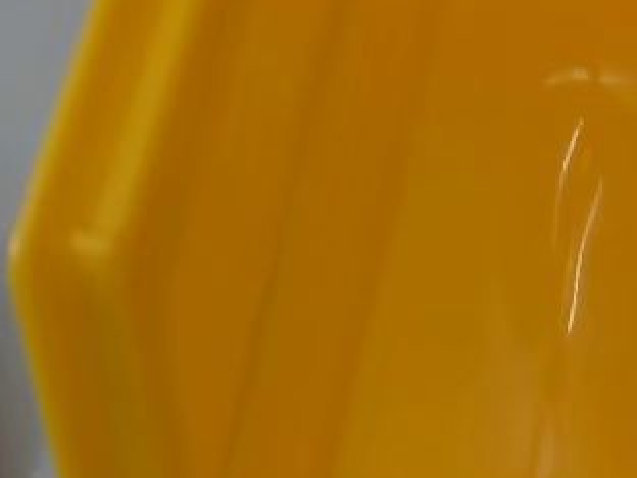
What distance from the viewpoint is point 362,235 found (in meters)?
0.242

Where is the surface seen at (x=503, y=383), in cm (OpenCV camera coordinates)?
(3.6, 2.8, 24.0)

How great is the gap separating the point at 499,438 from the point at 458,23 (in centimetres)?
9.6

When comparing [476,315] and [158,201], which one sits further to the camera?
[476,315]

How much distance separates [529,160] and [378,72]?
4.1 centimetres

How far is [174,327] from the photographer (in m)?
0.160

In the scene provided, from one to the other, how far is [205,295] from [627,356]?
10.5cm

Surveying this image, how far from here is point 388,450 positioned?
23.7cm

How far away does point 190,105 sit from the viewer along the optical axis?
0.158 metres

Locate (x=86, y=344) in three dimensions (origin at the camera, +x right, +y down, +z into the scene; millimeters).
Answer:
(-27, 12, 145)

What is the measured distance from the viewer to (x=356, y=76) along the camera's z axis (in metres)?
0.227

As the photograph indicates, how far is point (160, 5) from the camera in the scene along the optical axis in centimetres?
15.7

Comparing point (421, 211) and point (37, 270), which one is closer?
point (37, 270)

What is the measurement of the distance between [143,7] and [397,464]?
0.114m

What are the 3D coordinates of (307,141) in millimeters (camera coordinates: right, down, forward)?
(-2, -16, 204)

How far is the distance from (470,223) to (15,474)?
0.108 metres

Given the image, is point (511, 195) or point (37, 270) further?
point (511, 195)

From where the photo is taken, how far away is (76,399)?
0.488ft

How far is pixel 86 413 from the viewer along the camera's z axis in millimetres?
150

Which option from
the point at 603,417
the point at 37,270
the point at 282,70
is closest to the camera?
the point at 37,270

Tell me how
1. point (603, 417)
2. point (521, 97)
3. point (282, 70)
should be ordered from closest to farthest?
point (282, 70) → point (603, 417) → point (521, 97)

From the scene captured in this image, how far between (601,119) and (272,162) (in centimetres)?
10.1

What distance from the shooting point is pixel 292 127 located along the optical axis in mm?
197
